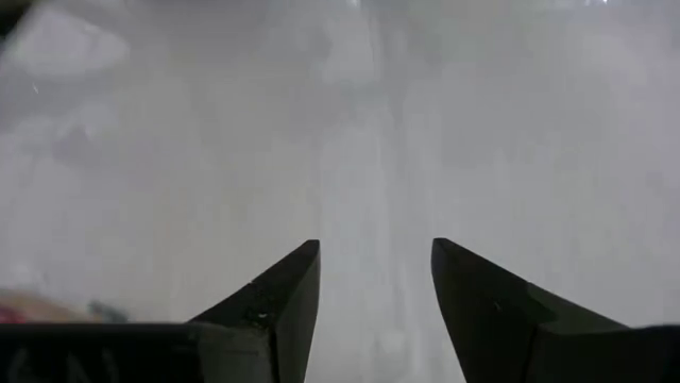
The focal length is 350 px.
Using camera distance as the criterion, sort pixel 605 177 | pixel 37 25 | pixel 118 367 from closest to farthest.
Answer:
pixel 118 367 → pixel 605 177 → pixel 37 25

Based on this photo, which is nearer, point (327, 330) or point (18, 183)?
point (327, 330)

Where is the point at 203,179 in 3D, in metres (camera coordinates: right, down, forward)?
(-0.087, -0.009, 0.214)

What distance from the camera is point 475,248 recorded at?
0.196 metres

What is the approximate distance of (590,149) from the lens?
0.793 ft

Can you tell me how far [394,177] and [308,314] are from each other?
14.9cm

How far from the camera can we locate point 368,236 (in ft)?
0.647

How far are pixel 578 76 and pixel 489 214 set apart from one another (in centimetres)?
17.6

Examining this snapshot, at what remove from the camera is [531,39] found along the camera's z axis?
0.315 meters

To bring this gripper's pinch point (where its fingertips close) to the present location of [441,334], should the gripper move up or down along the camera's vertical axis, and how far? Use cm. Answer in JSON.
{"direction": "down", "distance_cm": 5.2}

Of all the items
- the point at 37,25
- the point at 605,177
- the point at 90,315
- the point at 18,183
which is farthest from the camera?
the point at 37,25

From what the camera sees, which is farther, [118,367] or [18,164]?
[18,164]

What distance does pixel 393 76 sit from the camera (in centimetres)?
27.8

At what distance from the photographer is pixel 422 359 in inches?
6.40

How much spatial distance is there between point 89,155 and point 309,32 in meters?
0.200

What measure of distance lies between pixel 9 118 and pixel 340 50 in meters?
0.246

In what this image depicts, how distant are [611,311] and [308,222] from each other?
0.555 ft

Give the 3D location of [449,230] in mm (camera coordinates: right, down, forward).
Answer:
(64, 22, 202)

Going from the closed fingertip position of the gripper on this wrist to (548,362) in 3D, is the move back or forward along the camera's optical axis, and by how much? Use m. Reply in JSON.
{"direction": "back", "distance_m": 0.055}

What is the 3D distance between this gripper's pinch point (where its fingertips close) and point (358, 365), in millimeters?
81

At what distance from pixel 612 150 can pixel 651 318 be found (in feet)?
0.395

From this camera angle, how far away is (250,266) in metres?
0.184

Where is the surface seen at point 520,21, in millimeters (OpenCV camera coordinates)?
(174, -167, 331)

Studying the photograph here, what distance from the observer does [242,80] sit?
10.52 inches

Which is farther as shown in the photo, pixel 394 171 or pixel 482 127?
pixel 482 127

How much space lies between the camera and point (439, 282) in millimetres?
97

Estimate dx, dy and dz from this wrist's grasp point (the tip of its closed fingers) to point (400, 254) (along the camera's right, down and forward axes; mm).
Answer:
(22, 16, 83)
